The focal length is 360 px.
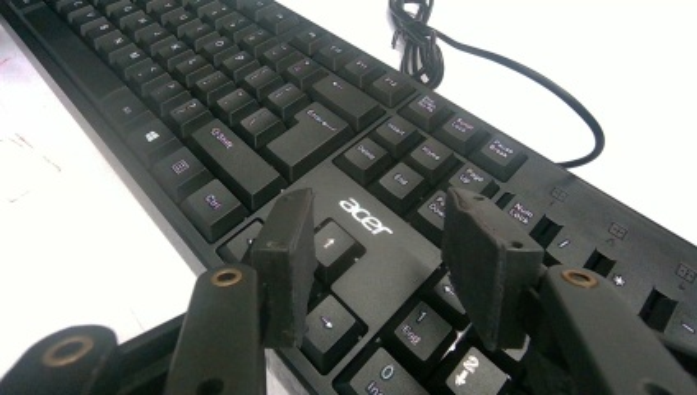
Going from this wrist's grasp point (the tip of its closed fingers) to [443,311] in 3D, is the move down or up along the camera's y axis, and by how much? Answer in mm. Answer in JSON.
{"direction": "down", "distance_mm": 30}

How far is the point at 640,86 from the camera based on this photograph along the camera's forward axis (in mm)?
210

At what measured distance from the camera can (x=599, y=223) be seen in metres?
0.130

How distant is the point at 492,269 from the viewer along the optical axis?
72 millimetres

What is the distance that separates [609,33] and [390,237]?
0.238 m

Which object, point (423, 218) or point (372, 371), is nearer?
point (372, 371)

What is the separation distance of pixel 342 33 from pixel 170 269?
0.593 feet

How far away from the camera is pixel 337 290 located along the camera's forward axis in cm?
11.8

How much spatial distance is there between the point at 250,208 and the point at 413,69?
13.1cm

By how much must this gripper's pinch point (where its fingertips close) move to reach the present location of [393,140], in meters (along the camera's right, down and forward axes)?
(0.010, -0.030, 0.036)

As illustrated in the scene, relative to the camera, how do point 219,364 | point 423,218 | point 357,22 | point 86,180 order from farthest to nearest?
point 357,22 > point 86,180 > point 423,218 > point 219,364

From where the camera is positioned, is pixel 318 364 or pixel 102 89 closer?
pixel 318 364

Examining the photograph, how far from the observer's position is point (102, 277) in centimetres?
13.6

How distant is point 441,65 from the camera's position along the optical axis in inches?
7.24

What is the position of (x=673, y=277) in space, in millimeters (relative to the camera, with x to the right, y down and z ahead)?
(109, 27, 119)

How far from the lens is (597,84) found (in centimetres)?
21.1

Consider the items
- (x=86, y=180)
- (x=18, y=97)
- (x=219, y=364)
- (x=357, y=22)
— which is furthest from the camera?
(x=357, y=22)

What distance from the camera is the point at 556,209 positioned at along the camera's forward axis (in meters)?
0.133

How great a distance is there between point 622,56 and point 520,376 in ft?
0.748

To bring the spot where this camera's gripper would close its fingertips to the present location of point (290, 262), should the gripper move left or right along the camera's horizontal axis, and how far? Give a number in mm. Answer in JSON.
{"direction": "left", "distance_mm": 21}

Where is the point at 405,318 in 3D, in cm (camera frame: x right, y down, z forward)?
(1.8, 3.8, 11.0)

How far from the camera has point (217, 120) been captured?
157 millimetres

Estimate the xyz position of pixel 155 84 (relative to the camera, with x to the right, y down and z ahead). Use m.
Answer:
(-0.094, -0.055, 0.173)

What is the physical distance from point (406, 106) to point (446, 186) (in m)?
0.046

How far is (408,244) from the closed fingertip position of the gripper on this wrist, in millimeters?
22

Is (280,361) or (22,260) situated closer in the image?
(280,361)

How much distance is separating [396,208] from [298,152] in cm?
4.6
